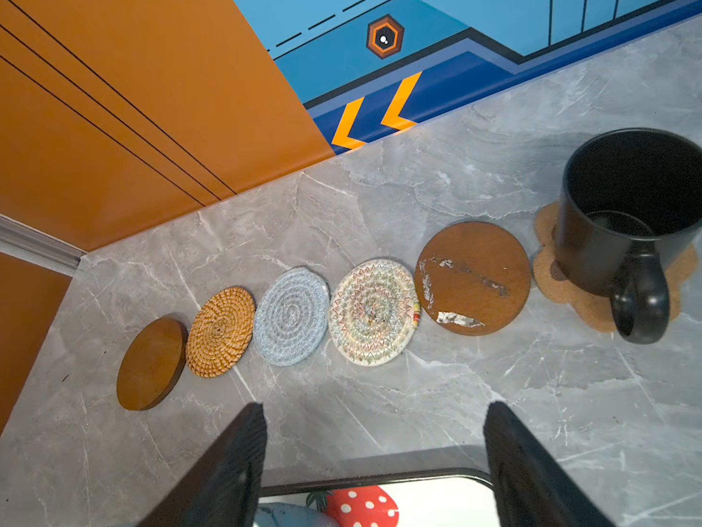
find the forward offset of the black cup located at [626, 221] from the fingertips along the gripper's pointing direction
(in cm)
18.9
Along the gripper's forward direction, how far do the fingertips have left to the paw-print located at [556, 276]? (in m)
0.175
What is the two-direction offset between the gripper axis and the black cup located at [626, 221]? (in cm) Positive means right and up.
+21.7, -2.7
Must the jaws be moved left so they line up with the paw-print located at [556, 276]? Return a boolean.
False
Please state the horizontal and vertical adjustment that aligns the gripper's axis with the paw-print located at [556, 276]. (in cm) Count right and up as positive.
+16.0, -7.1
